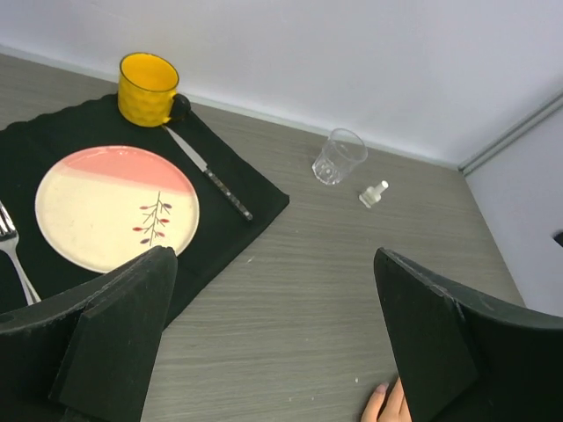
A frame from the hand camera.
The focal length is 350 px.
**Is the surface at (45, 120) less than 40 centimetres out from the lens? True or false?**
False.

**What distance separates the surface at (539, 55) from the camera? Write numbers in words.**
Seventy-one centimetres.

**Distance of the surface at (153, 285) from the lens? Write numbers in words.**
Thirteen centimetres.

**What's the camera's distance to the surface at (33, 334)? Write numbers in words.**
Seven centimetres.

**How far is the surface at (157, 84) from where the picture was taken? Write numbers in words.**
Fifty-seven centimetres.

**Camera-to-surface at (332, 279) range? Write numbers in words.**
Fifty-eight centimetres.

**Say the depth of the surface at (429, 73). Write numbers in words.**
Seventy-one centimetres.

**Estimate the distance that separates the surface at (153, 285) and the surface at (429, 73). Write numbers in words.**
Seventy-six centimetres.

